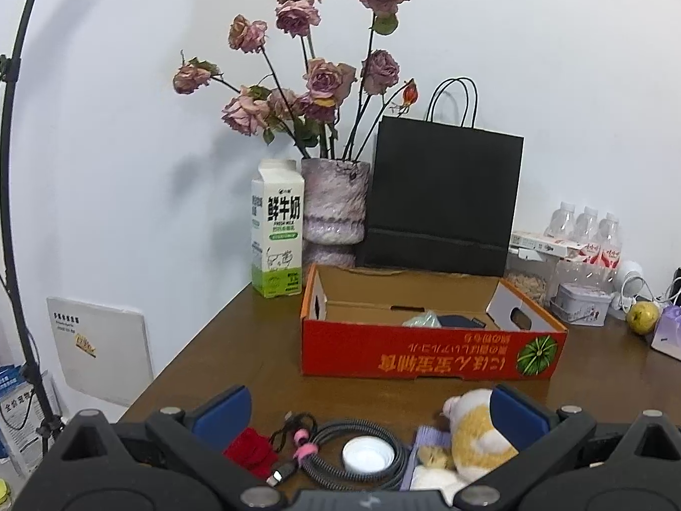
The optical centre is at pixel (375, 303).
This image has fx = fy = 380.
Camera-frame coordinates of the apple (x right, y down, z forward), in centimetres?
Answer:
(54.0, 4.3, 60.3)
